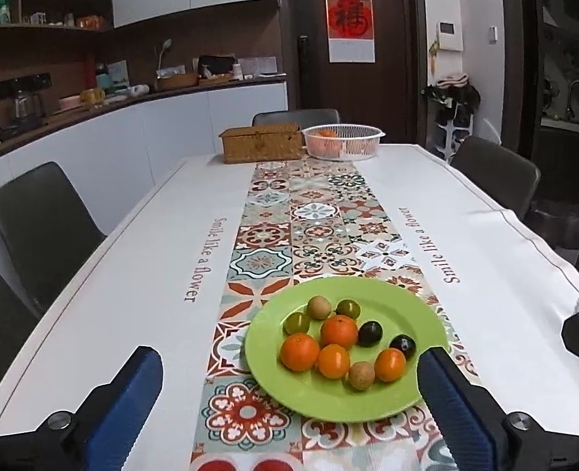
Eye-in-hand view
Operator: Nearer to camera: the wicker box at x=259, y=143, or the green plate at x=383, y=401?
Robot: the green plate
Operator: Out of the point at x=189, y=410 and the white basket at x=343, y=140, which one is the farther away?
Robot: the white basket at x=343, y=140
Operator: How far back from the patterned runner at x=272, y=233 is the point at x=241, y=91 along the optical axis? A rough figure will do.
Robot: 1242 mm
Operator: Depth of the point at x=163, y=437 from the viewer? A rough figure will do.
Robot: 267 mm
